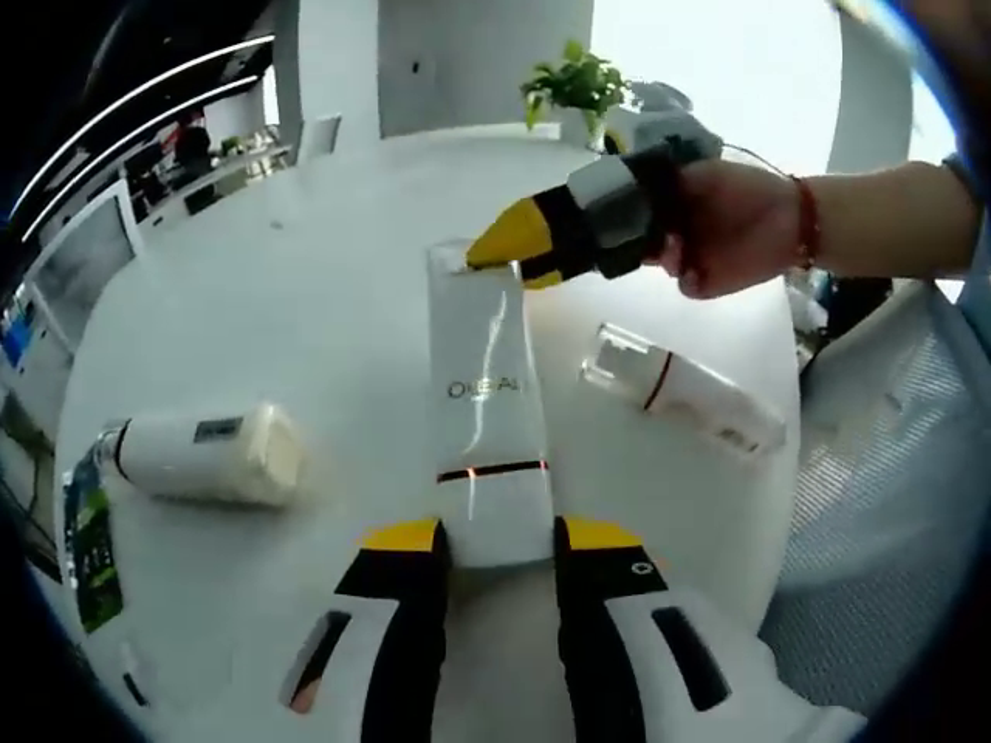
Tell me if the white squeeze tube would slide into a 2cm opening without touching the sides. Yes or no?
No
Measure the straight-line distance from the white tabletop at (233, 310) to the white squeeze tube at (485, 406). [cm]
25.5
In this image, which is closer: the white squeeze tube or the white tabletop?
white squeeze tube
